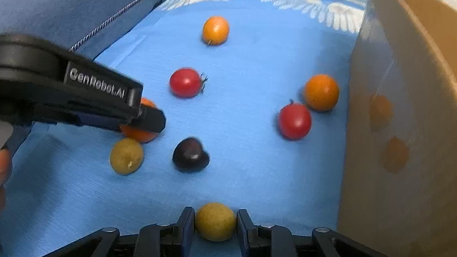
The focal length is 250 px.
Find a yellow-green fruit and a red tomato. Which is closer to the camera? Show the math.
Yellow-green fruit: at (215, 223), depth: about 13.4 cm
Red tomato: at (295, 116), depth: about 20.7 cm
Compare the depths: 13.4 < 20.7
Closer: yellow-green fruit
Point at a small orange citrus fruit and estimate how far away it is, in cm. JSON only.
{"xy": [320, 91], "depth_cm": 22.5}
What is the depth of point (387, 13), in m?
0.15
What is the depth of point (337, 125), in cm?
22.8
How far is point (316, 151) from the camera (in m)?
0.21
